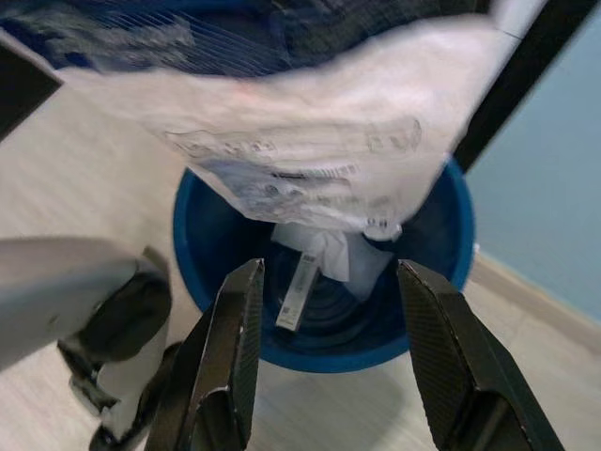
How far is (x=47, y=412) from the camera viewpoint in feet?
2.00

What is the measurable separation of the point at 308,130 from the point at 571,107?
27.0 centimetres

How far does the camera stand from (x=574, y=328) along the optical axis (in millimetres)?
593

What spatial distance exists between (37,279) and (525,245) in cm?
56.4

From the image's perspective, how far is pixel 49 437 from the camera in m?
0.60

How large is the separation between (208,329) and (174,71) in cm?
15.0

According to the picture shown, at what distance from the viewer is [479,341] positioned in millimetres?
75

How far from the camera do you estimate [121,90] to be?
8.05 inches

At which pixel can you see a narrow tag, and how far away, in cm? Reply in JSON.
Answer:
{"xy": [297, 293], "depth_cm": 58.7}

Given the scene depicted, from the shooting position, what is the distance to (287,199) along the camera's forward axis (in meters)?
0.34

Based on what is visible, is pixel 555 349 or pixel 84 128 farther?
pixel 84 128

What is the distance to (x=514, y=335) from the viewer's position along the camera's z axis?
617mm

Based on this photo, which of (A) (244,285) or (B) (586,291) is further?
(B) (586,291)

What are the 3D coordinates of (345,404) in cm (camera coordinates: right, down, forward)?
(6.9, 28.5, 60.1)

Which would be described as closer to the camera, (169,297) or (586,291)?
(169,297)

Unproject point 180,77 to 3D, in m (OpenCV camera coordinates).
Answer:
(-0.060, -0.073, 0.189)

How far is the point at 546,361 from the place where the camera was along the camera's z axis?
60.0 centimetres

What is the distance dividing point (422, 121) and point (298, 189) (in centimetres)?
13.6
